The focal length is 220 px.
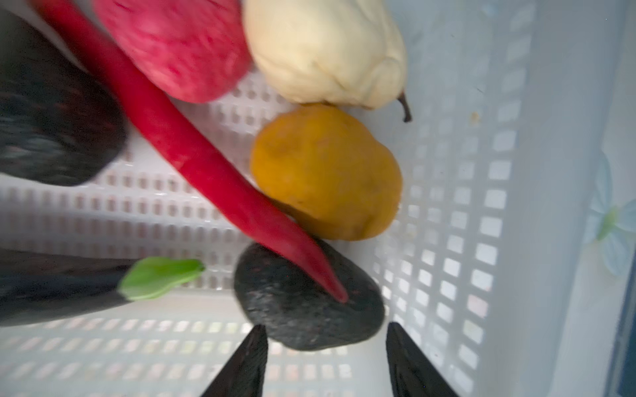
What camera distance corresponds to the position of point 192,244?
0.539ft

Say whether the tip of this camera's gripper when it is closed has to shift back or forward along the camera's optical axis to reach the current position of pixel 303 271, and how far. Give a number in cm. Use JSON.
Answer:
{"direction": "forward", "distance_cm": 1.8}

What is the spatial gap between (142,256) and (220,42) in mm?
145

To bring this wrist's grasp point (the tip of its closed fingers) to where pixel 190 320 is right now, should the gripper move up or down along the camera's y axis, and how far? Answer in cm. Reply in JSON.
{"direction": "down", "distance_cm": 3.0}

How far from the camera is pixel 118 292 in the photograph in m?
0.130

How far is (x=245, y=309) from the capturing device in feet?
0.372

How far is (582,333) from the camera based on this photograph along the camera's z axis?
21.5 centimetres

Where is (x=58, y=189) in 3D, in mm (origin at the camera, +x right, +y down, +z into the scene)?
(-178, -11, 151)

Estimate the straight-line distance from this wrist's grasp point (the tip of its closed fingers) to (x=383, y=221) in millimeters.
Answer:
62

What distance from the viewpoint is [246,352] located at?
3.01 inches

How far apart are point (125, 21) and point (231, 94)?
0.067m

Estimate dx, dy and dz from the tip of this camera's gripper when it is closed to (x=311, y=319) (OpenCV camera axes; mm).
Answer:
(-5, 3, 19)

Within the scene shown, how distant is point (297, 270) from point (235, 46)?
10.8 centimetres

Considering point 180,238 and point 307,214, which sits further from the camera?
point 180,238

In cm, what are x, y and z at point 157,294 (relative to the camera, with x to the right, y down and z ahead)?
(-10.3, 5.1, 13.8)

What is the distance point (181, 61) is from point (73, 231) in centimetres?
14.2

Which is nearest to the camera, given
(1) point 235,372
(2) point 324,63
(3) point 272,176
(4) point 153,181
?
(1) point 235,372

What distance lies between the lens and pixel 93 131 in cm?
11.8

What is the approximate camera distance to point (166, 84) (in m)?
0.114

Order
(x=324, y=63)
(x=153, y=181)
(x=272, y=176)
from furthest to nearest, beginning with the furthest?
1. (x=153, y=181)
2. (x=272, y=176)
3. (x=324, y=63)

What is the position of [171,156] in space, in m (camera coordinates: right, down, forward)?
(-0.085, -0.026, 0.126)

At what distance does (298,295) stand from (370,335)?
4.9 centimetres

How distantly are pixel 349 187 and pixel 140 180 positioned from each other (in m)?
0.148

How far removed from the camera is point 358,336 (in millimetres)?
124

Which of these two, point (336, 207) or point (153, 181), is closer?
point (336, 207)

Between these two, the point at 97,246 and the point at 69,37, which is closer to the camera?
the point at 69,37

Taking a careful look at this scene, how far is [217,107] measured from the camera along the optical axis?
6.12 inches
